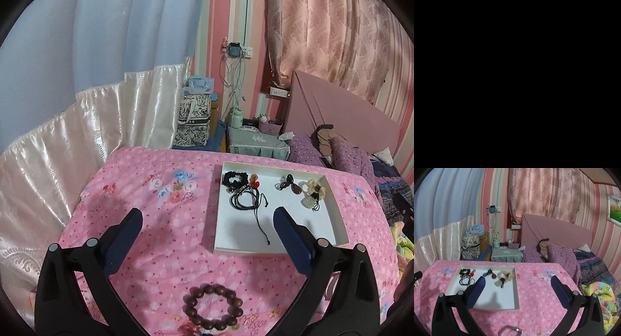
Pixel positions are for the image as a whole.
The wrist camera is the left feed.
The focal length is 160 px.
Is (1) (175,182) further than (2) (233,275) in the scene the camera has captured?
Yes

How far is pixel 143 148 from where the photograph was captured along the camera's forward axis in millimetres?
502

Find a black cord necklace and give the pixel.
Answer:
(246,200)

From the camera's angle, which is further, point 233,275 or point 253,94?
point 253,94

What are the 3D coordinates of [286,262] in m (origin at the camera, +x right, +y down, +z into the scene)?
(0.161, 0.196, 0.252)

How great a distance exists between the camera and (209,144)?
40.59 inches

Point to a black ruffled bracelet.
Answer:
(234, 178)

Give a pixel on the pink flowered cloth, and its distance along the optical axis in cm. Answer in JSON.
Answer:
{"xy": [160, 212], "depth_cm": 31.7}

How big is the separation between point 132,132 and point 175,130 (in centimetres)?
23.8

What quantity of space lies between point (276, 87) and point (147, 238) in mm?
1295

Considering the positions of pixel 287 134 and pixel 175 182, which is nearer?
pixel 175 182

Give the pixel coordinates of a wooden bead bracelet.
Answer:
(212, 306)

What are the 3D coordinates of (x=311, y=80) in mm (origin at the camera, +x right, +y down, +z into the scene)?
(820, -658, 927)

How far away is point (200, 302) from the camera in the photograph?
0.198 meters

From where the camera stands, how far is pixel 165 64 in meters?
0.567

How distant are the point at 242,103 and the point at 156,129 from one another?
799 mm

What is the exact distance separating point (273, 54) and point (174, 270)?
130.2 centimetres

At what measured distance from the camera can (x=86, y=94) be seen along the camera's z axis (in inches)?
11.96

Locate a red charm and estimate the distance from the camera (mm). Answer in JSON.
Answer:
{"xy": [255, 183], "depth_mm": 393}

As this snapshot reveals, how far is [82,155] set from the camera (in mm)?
316

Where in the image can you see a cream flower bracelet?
(314, 187)

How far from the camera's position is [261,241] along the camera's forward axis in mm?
291

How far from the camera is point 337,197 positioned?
0.363 m
